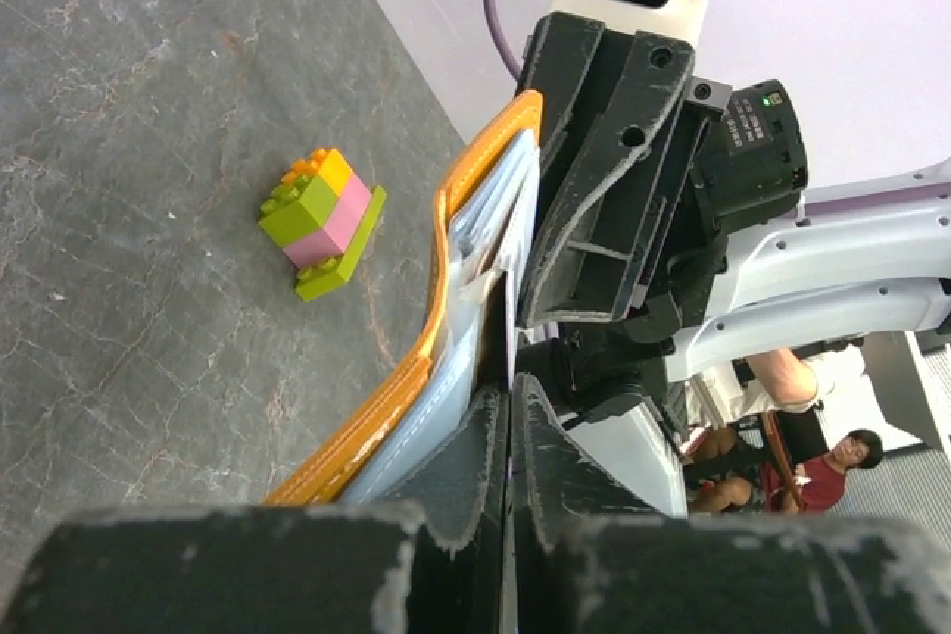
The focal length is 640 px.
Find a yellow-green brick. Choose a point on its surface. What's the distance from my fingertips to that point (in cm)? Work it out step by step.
Where the fingertips would meet: at (511, 387), depth ≈ 14.9 cm
Yellow-green brick: at (299, 206), depth ≈ 33.8 cm
Ahead = object depth − fingertip depth = 33.8 − 14.9 = 18.9 cm
Right of the fingertips ≈ -11.5 cm
Down from the fingertips ≈ -7.3 cm
Total distance = √(ahead² + right² + down²) = √(18.9² + (-11.5)² + (-7.3)²) = 23.3 cm
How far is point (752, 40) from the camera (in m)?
0.62
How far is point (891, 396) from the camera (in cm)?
108.1
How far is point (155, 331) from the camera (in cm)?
26.8
